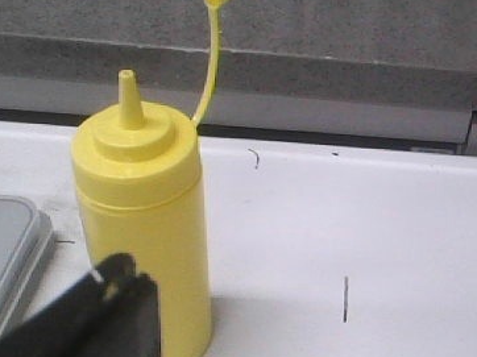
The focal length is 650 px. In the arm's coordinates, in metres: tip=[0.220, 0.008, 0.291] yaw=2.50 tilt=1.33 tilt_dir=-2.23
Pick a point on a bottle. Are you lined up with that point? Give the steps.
Bottle: pixel (135, 152)
Spot straight below the gripper: below the picture
Error right in the picture ≈ -0.089 m
Error up in the picture ≈ 0.163 m
Picture right, in the arm's axes = (cos(yaw), sin(yaw)) = (cos(2.50), sin(2.50)) = (-0.801, 0.598)
Picture up, in the arm's axes = (-sin(yaw), cos(yaw)) = (-0.598, -0.801)
Move = error right × picture right + error up × picture up = -0.089 × (-0.801, 0.598) + 0.163 × (-0.598, -0.801) = (-0.026, -0.184) m
Target = tip + move = (0.220, 0.008) + (-0.026, -0.184) = (0.194, -0.176) m
Distance to move = √((-0.026)² + (-0.184)²) = 0.186 m
Lined up (within 0.02 m)? 0.186 ≥ 0.02, so no
